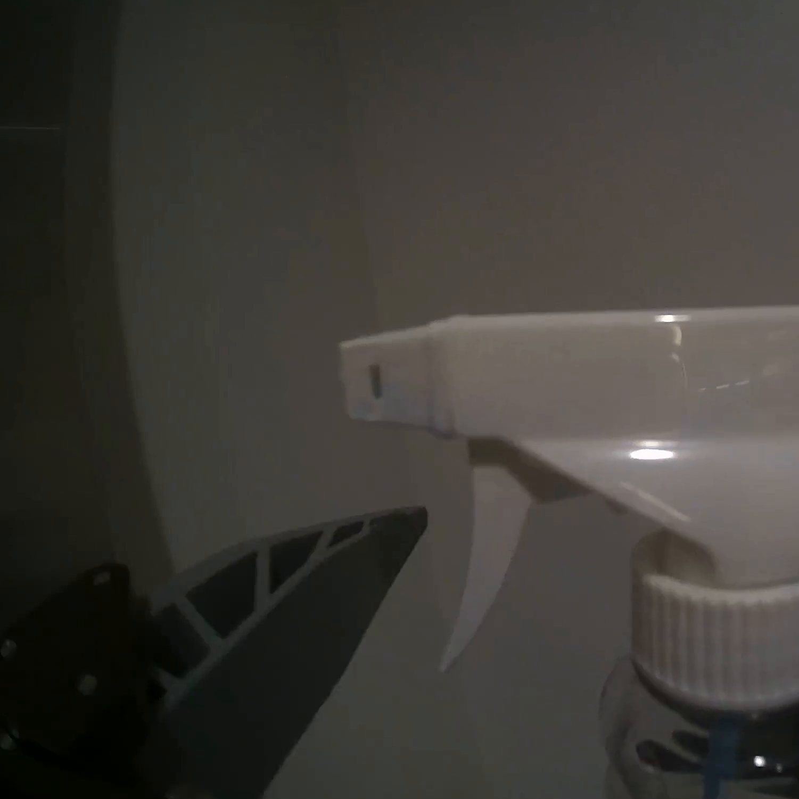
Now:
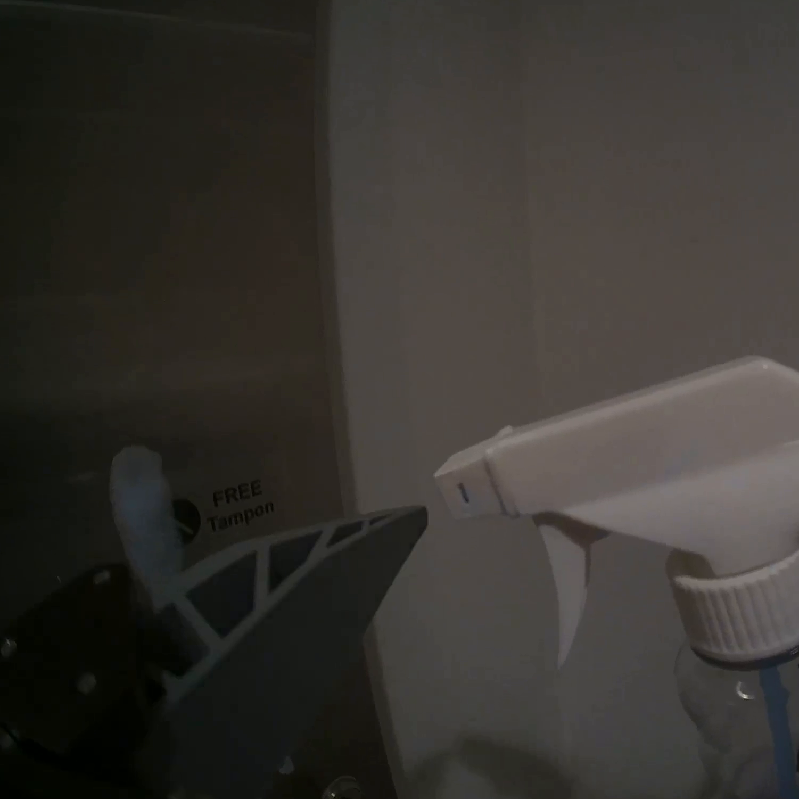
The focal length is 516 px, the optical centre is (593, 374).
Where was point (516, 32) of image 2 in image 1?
[341, 116]
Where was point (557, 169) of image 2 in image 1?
[399, 253]
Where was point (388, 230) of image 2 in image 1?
[198, 356]
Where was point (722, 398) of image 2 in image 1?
moved
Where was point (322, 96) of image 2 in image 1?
[105, 225]
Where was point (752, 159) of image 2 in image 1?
[595, 221]
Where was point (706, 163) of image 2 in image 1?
[549, 230]
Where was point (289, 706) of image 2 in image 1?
on the gripper
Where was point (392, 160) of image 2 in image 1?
[195, 278]
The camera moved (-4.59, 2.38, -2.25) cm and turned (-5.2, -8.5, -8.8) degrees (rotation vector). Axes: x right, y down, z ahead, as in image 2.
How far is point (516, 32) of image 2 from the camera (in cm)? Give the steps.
Match in image 1: (341, 116)
Lens distortion: too large to triangulate
Depth: about 43.8 cm
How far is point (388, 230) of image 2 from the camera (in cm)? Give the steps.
Match in image 1: (198, 356)
Lens distortion: too large to triangulate
Depth: about 31.3 cm
